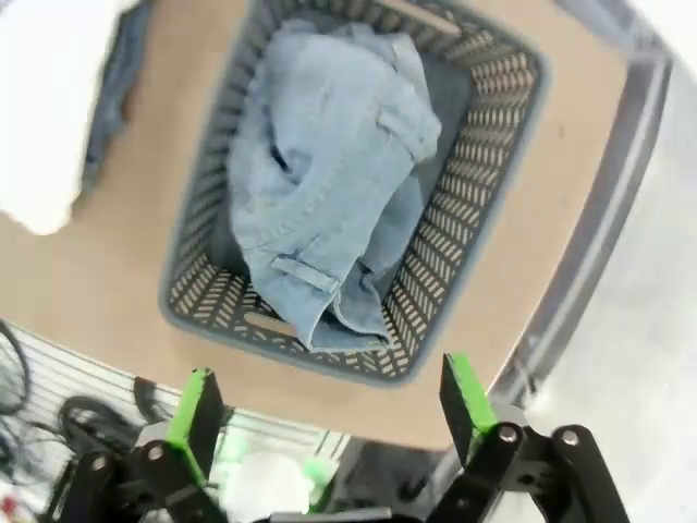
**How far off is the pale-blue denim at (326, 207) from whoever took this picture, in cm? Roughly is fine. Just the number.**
28

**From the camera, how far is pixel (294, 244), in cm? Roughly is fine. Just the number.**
30

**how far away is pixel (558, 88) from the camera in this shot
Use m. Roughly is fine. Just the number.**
0.38

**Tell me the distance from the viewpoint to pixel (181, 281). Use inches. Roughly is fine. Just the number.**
12

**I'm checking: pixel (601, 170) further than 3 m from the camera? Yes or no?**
No.

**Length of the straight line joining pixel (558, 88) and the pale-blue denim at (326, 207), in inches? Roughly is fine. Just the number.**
13

